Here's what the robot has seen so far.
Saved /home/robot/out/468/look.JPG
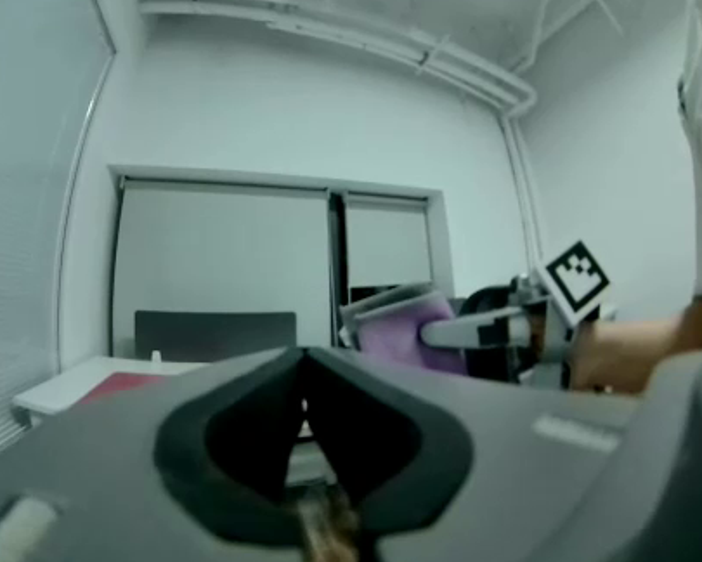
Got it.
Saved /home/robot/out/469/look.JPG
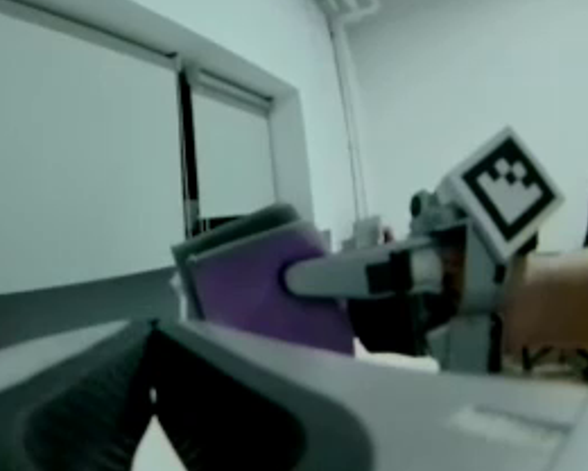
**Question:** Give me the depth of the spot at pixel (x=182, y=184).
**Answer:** It's 128 centimetres away.

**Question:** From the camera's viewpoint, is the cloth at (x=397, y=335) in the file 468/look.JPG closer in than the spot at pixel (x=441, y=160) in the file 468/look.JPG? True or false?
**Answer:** True

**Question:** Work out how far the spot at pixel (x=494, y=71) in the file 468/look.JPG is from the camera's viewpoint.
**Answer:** 189 centimetres.

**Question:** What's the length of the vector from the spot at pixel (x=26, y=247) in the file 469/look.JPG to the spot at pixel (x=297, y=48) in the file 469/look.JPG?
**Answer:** Roughly 206 centimetres in a straight line.

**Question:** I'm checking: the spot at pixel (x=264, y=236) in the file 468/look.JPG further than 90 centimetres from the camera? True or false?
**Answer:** True

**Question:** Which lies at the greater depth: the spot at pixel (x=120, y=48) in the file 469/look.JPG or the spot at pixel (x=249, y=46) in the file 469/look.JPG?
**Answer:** I'd go with the spot at pixel (x=249, y=46) in the file 469/look.JPG.

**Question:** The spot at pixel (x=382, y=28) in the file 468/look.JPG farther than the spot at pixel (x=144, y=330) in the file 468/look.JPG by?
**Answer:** About 32 centimetres.

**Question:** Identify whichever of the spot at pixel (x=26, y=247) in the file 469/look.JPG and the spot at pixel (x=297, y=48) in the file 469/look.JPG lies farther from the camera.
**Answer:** Probably the spot at pixel (x=297, y=48) in the file 469/look.JPG.

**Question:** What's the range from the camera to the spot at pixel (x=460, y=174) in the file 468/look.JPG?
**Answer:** Maybe 215 centimetres.

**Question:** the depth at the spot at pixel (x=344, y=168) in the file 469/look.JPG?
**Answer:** I'd say 286 centimetres.

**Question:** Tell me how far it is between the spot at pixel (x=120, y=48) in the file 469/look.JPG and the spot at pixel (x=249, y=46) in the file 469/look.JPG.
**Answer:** The distance is about 72 centimetres.

